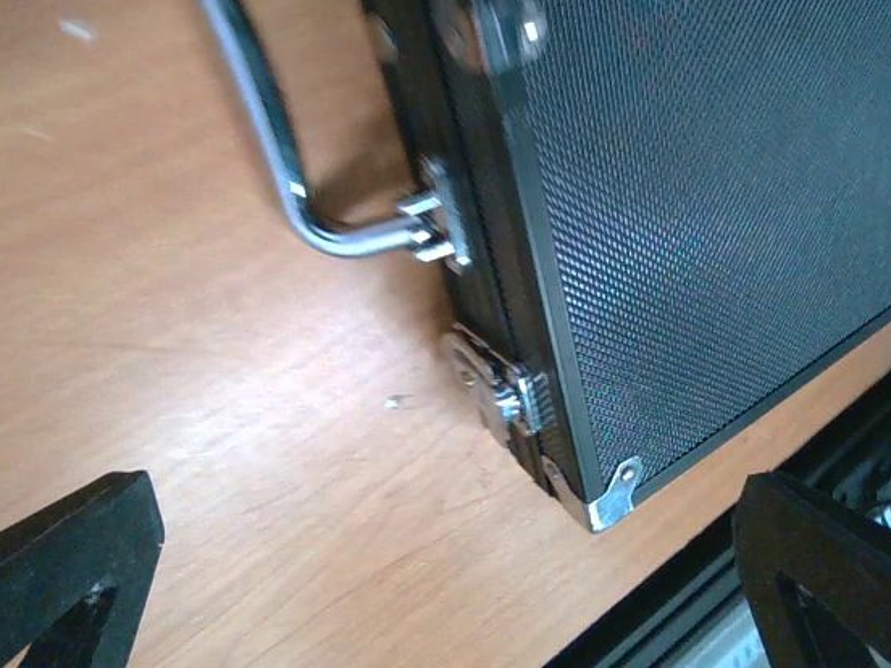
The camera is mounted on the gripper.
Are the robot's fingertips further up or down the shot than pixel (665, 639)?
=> The robot's fingertips are further up in the shot.
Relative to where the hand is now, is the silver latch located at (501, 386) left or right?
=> The silver latch located at (501, 386)? right.
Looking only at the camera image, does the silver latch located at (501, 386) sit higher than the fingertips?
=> Yes.
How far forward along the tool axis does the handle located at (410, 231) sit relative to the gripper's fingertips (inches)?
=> Close to 3.7 inches.
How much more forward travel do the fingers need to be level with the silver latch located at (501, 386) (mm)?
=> The silver latch located at (501, 386): 82 millimetres.
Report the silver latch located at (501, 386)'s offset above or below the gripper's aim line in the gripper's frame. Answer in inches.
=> Move 1.3 inches down.
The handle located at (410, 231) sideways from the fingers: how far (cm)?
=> About 1.0 centimetres to the left, I think.
